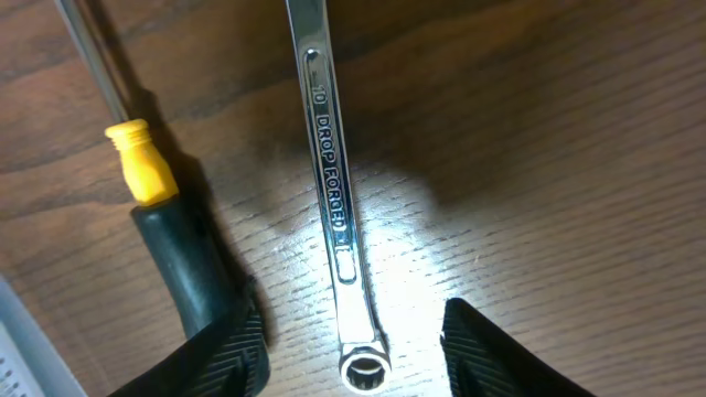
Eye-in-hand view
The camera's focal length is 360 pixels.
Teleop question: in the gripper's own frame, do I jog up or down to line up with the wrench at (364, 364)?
Down.
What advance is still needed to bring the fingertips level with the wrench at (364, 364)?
Approximately 2.1 cm.
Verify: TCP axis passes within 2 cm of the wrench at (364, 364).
No.
